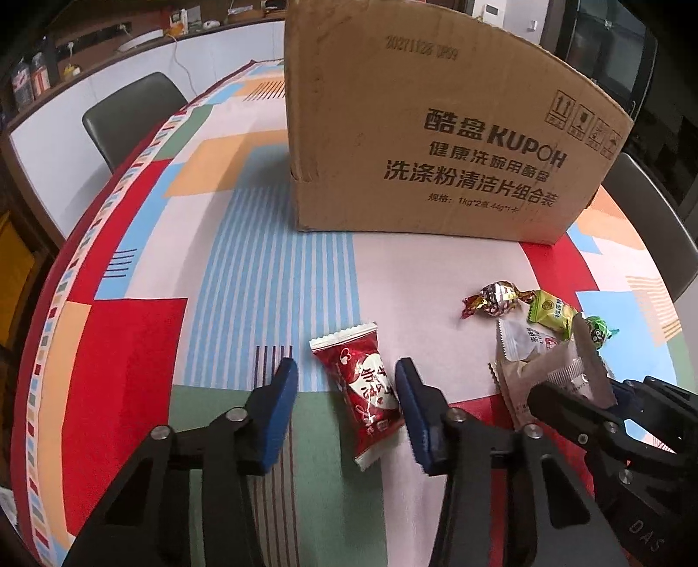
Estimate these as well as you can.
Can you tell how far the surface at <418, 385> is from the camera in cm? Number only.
9.6
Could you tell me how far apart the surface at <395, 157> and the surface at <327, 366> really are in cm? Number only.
11.1
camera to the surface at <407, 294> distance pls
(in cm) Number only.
15.5
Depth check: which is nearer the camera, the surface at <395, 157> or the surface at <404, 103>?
surface at <404, 103>
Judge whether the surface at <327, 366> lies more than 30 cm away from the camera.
no
